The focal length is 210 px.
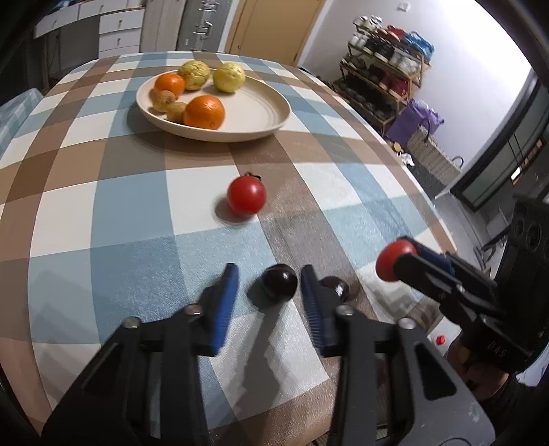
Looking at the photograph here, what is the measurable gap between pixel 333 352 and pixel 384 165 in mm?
339

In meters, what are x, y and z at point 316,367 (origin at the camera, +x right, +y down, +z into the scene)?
(0.032, 0.102, 0.112)

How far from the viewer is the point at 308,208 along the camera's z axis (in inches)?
7.64

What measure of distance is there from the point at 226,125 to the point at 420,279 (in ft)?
0.788

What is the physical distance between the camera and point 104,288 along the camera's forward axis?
0.098m

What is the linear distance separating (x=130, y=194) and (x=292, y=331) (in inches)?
6.22

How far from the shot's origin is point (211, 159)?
0.626 ft

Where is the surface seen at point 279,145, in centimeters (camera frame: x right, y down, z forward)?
(1.2, -8.2, 24.0)

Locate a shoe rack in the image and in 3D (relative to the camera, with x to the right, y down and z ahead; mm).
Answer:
(388, 69), at (948, -1164, 1181)

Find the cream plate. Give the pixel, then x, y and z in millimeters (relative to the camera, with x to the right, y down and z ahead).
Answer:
(261, 113), at (-11, -139, 267)

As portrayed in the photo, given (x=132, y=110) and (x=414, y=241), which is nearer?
(x=414, y=241)

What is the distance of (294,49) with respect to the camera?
2019 millimetres

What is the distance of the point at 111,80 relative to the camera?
9.36 inches

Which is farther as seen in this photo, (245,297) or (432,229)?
(432,229)

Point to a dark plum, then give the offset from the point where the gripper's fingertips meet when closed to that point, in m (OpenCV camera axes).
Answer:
(279, 281), offset (0.006, 0.004, -0.011)

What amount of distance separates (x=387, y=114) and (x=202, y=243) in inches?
68.87

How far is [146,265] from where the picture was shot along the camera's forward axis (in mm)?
118

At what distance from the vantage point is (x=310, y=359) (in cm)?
11.5

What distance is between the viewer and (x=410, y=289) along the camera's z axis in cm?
17.8

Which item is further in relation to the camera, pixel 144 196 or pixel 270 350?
pixel 144 196
